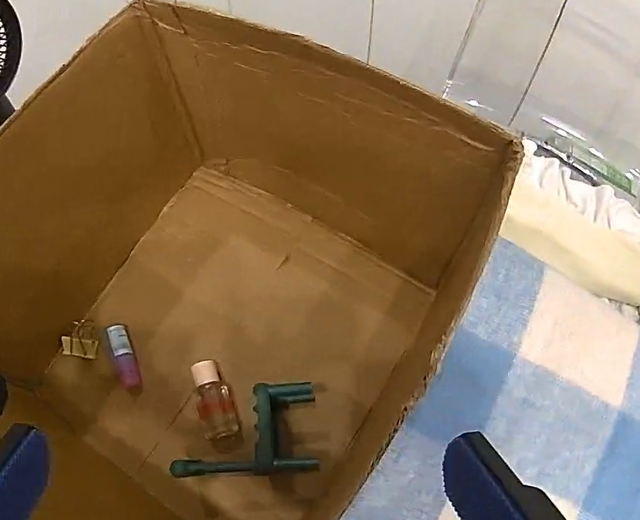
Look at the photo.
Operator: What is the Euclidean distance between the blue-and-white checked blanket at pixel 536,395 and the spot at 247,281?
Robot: distance from the blue-and-white checked blanket at pixel 536,395 to the spot at 247,281 is roughly 28.2 centimetres
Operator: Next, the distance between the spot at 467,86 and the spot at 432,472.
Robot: The Euclidean distance from the spot at 467,86 to the spot at 432,472 measures 103.3 centimetres.
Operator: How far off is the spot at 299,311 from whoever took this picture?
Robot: The distance from the camera to the spot at 299,311 is 40.3 centimetres.
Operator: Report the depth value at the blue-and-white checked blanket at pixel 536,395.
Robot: Seen from the camera, the blue-and-white checked blanket at pixel 536,395 lies at a depth of 38.7 centimetres.
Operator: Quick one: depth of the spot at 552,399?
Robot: The spot at 552,399 sits 38.5 centimetres from the camera.
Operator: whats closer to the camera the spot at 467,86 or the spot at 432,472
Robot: Between the spot at 467,86 and the spot at 432,472, the one more in the foreground is the spot at 432,472.
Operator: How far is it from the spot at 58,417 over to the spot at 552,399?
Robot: The straight-line distance between the spot at 58,417 and the spot at 552,399 is 44.5 centimetres.
